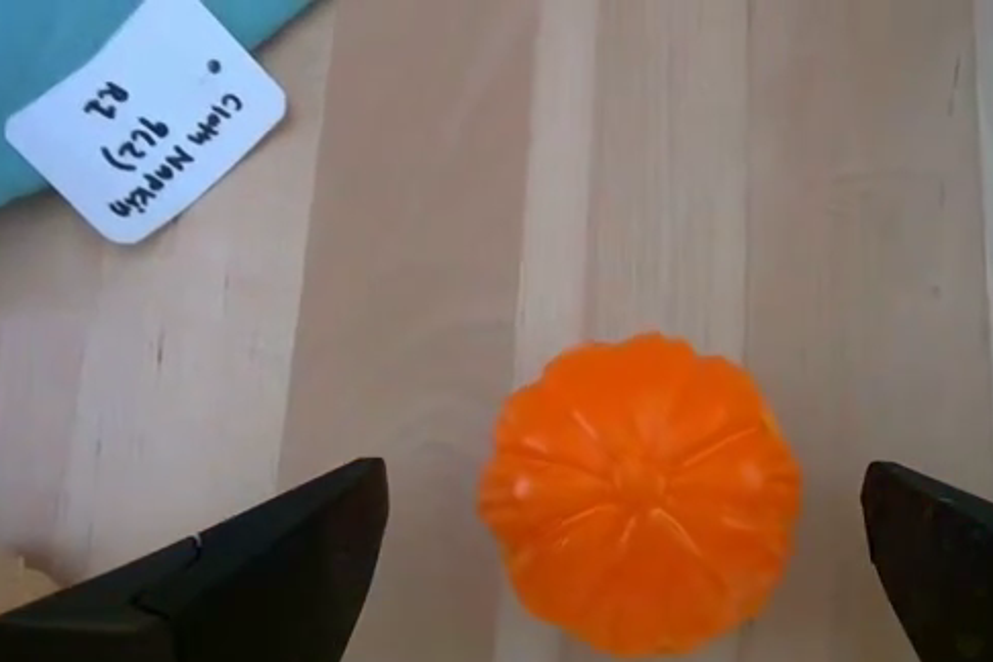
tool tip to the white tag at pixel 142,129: 5.1 inches.
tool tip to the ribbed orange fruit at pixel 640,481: 0.7 inches.
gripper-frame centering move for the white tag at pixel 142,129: Left by 4.0 inches, then up by 2.2 inches.
